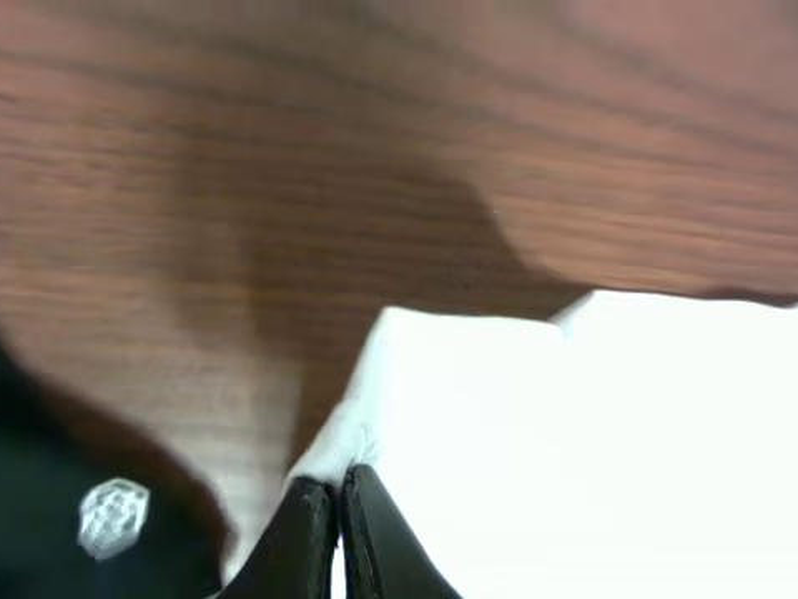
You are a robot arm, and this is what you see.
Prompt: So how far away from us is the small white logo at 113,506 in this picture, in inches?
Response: 5.8

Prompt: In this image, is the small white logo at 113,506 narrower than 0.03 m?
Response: yes

